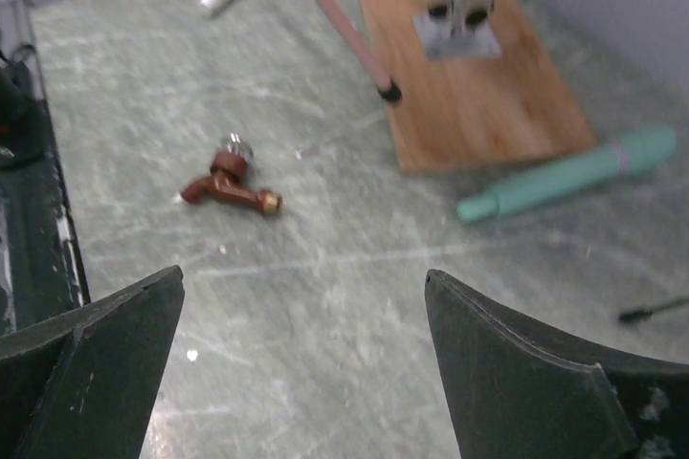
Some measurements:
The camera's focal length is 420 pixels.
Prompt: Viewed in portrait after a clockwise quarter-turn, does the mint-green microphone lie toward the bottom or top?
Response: Bottom

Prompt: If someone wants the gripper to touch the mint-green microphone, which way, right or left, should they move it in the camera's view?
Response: Right

